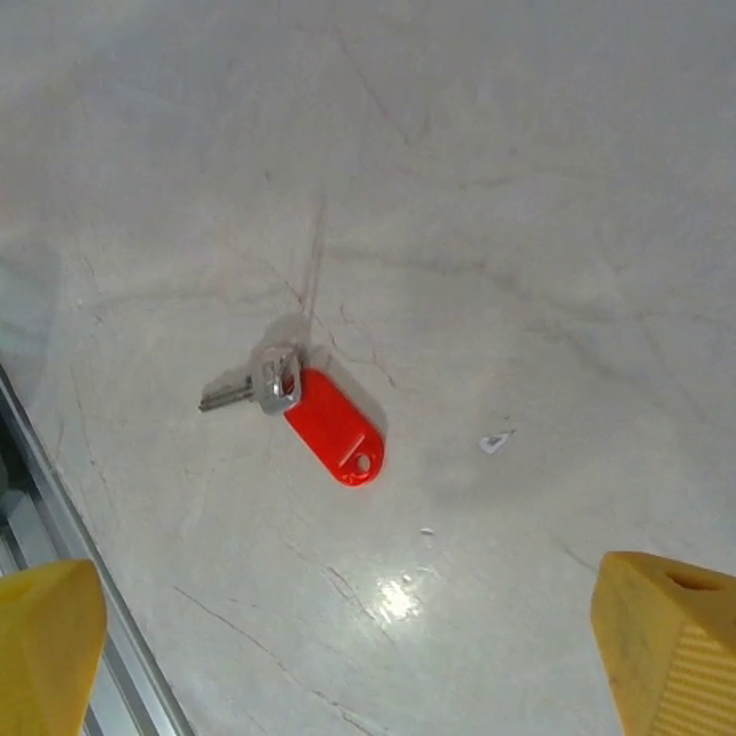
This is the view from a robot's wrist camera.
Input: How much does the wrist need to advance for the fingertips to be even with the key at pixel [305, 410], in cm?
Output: Approx. 12.2 cm
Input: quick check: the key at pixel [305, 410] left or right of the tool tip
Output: Left
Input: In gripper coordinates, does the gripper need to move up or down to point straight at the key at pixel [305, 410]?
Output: Down
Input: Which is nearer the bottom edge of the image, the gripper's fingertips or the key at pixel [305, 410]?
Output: The gripper's fingertips
